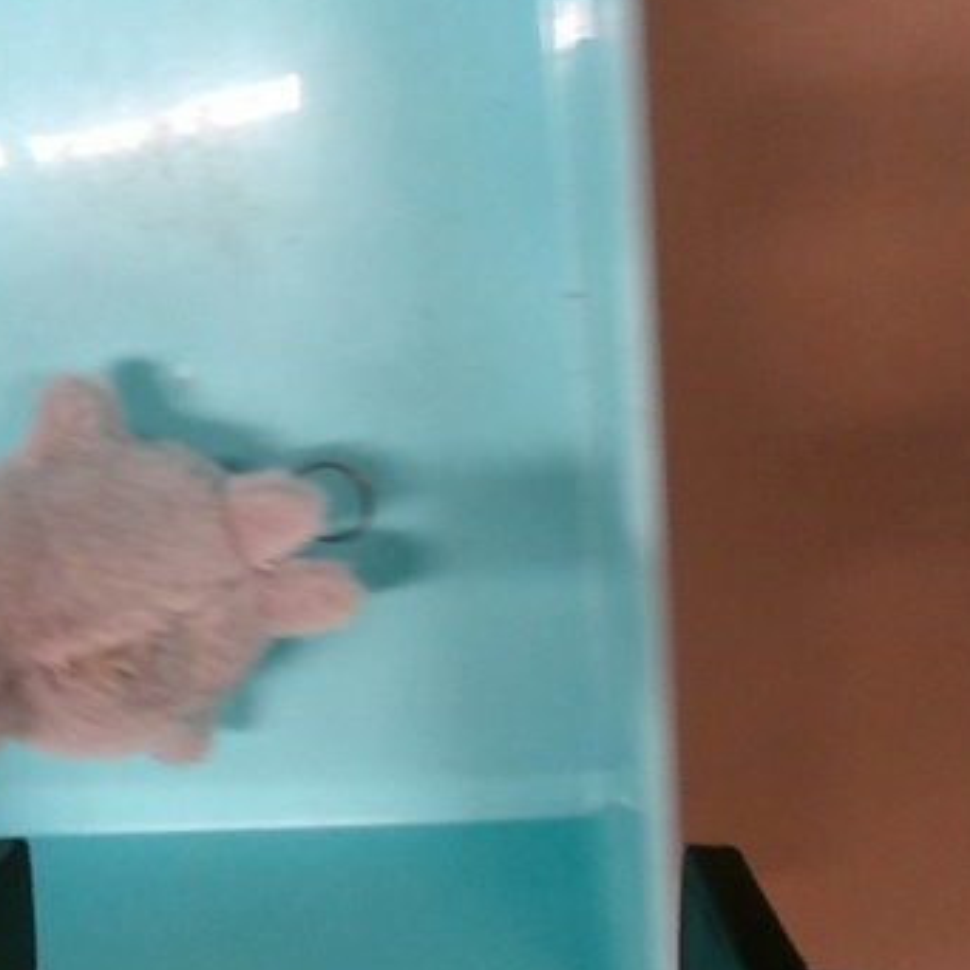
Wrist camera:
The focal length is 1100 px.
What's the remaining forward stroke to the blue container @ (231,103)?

5.2 in

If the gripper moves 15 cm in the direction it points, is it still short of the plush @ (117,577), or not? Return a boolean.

False

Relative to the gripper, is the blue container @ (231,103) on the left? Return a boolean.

True

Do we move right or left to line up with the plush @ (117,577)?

Left

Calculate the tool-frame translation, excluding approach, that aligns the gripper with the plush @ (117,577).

Left 2.5 in, up 1.3 in

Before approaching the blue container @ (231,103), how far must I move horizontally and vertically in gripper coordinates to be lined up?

Left 1.6 in, up 6.0 in

